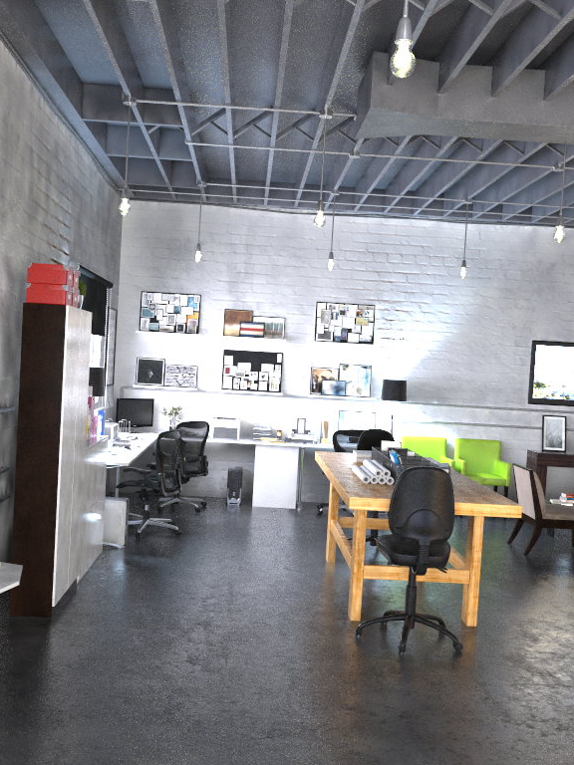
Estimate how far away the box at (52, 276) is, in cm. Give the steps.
Edge pixels: (27, 273), (78, 275)
True size ≈ 33.9 cm
Size in the image = √((78 − 27)² + (275 − 273)²) = 51 px
Focal length ≈ 880 px
Distance = focal length × true size ÷ size in the image = 880 × 33.9 ÷ 51 = 584.9 cm
